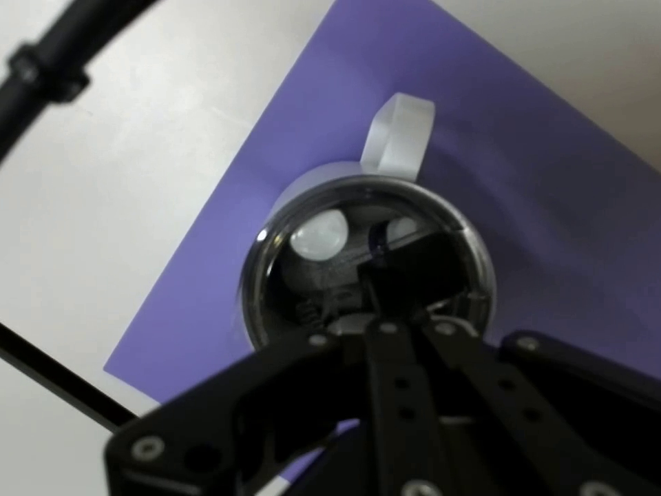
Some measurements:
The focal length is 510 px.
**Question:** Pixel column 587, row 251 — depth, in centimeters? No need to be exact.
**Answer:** 27cm.

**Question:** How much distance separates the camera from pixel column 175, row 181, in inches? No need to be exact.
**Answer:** 10in.

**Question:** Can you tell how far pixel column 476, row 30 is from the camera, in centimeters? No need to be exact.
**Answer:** About 25cm.

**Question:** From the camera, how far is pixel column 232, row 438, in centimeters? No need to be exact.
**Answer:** It's 9cm away.

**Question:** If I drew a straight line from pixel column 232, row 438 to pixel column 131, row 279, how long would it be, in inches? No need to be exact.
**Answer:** 8in

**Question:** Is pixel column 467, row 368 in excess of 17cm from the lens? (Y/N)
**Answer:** N

